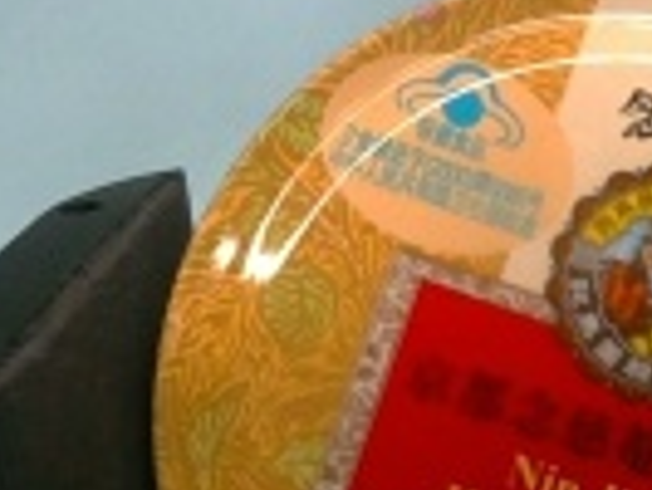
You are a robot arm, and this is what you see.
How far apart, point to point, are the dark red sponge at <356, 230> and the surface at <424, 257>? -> Not in view
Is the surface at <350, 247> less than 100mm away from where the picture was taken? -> Yes
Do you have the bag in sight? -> No
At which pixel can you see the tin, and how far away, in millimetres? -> <590, 404>, 73mm
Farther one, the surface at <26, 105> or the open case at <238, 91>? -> Can't see any open case
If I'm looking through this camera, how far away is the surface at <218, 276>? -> ~78mm
